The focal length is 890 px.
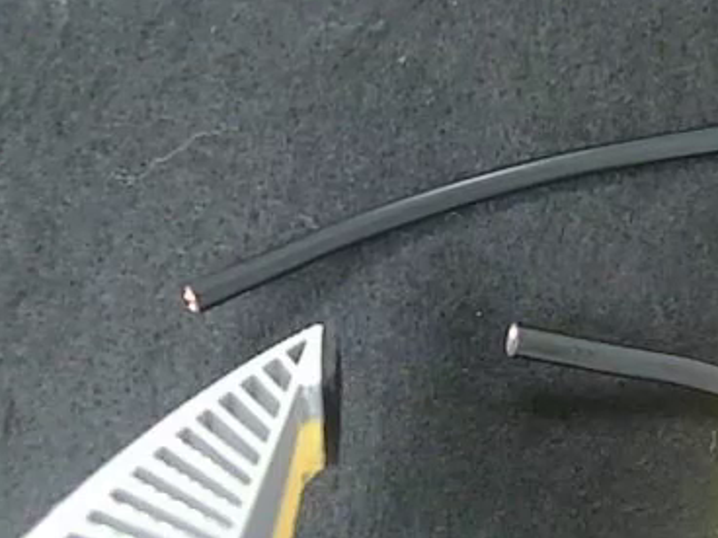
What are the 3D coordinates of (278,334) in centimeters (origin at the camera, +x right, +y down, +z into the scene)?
(-1.4, 1.2, 16.0)

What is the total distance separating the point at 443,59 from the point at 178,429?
8.8 cm

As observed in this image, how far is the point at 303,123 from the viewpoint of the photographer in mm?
161

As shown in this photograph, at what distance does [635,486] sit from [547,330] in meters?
0.031

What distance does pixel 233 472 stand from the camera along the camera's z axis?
0.102 metres

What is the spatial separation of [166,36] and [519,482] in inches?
4.04

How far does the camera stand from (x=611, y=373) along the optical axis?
0.519 ft

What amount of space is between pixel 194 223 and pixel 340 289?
0.095 feet

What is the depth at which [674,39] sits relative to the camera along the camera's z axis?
0.528ft

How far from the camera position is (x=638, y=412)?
158mm

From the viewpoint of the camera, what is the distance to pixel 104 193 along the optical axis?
0.162m

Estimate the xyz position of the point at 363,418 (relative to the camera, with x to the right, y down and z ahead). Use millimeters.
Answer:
(1, 26, 159)

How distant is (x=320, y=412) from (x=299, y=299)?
0.044 m

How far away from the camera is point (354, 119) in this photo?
0.529 ft

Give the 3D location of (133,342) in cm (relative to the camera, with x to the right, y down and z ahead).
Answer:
(-4.0, 1.3, 16.0)

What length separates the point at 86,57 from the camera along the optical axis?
0.534 feet

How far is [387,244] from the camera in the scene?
6.30 inches

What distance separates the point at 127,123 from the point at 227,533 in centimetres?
9.2
